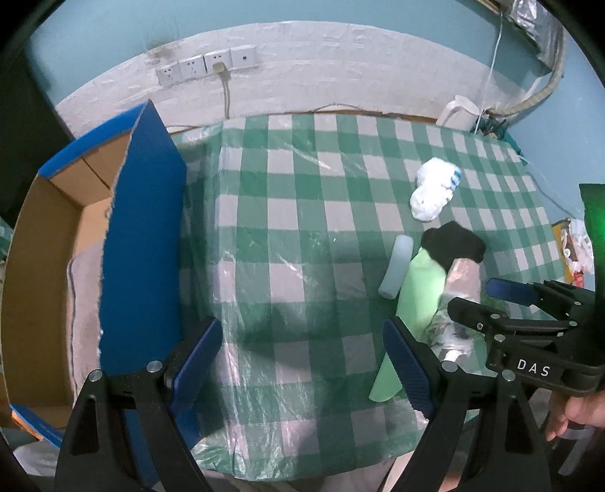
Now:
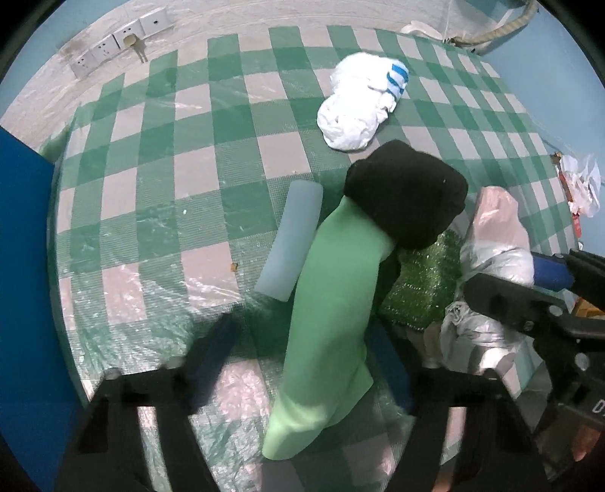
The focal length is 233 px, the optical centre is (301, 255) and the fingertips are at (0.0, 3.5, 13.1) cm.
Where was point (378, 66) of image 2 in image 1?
[446, 170]
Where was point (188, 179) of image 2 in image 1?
[335, 219]
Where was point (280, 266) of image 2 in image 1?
[392, 281]
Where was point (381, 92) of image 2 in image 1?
[446, 188]
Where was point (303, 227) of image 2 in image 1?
[403, 262]
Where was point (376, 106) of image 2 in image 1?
[443, 197]
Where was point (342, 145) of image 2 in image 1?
[421, 218]
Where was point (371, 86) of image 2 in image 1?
[442, 184]
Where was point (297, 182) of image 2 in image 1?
[401, 236]
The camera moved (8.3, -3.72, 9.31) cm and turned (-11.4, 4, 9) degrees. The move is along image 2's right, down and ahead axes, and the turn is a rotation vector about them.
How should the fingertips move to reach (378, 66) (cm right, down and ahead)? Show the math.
Same point in image 1: (446, 170)
Lens distortion: too large to triangulate
Depth ≈ 11.2 cm
Right of the camera ≈ 5.2 cm
Down from the camera ≈ -12.8 cm
From the fingertips = (right, down, depth) - fingertips = (5.2, -12.8, 11.2) - (0.0, 3.5, 13.1) = (5.2, -16.3, -1.9) cm
If I closed now, would that point be between the fingertips? no
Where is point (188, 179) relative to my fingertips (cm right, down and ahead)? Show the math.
Same point in image 1: (335, 219)
Lens distortion: too large to triangulate
Depth ≈ 13.3 cm
Right of the camera ≈ -7.3 cm
Down from the camera ≈ -4.9 cm
From the fingertips = (right, down, depth) - fingertips = (-7.3, -4.9, 13.3) - (0.0, 3.5, 13.1) = (-7.3, -8.4, 0.2) cm
If I closed now, would that point be between the fingertips? no
